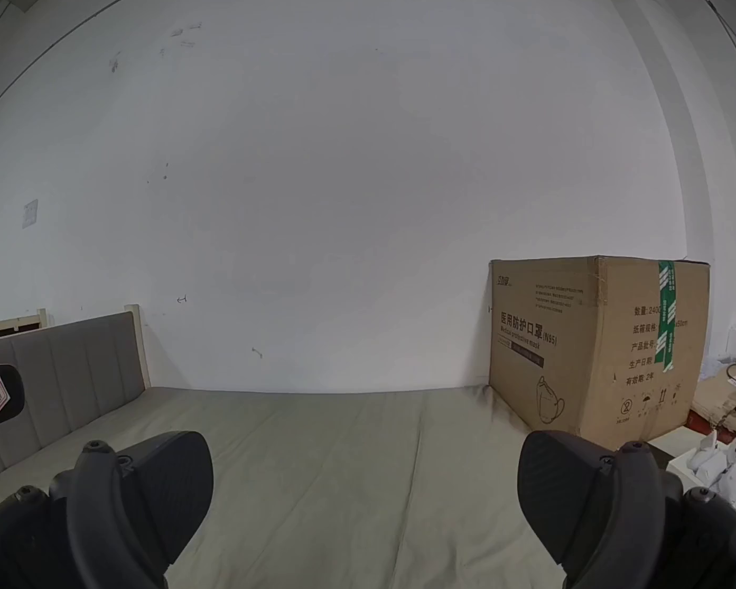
From this vantage point, how far off is the point at x=173, y=276? Answer in a sentence.
Answer:
It's about 1103 mm away.
From this vantage point, how far off is the point at x=525, y=119? Answer in a sentence.
Answer:
It's about 1060 mm away.
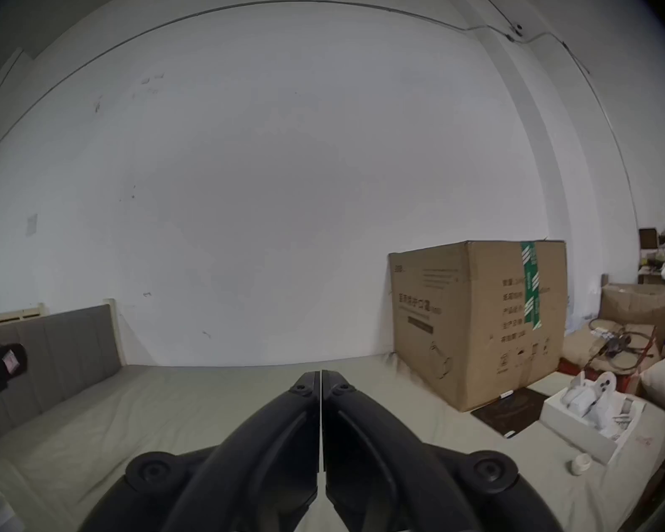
From this vantage point, how far off is the point at x=223, y=270? Answer in a sentence.
Answer:
It's about 1059 mm away.
From this vantage point, how far off is the point at x=413, y=155? Answer in a sentence.
Answer:
It's about 1202 mm away.
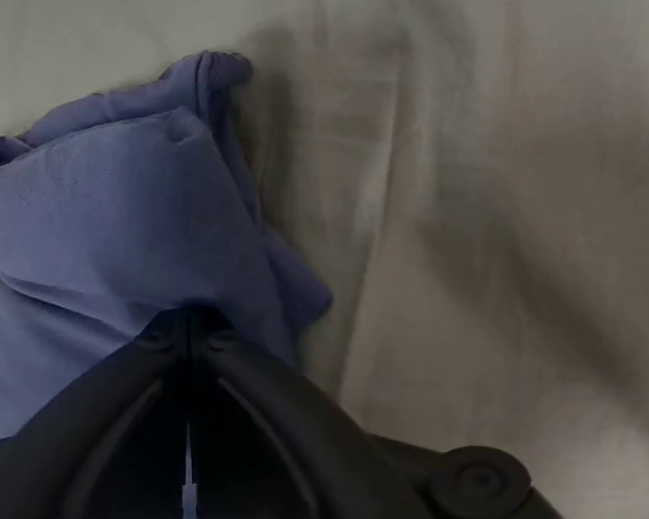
From this vantage point, how far off is the point at x=287, y=333? Answer in a sentence.
Answer:
It's about 112 mm away.
From this vantage point, how far off is the point at x=404, y=142? Answer in a sentence.
Answer:
It's about 99 mm away.
